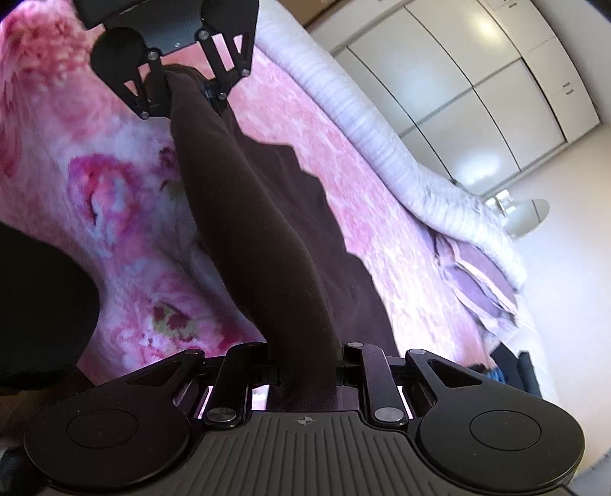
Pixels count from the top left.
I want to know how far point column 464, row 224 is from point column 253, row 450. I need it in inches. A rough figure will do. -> 40 inches
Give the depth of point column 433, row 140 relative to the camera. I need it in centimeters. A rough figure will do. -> 195 centimeters
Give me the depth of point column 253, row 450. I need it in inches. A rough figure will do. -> 2 inches
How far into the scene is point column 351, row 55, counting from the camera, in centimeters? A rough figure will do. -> 171 centimeters
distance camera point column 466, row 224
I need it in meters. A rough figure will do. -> 0.89 meters
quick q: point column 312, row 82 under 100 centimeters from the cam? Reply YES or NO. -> YES
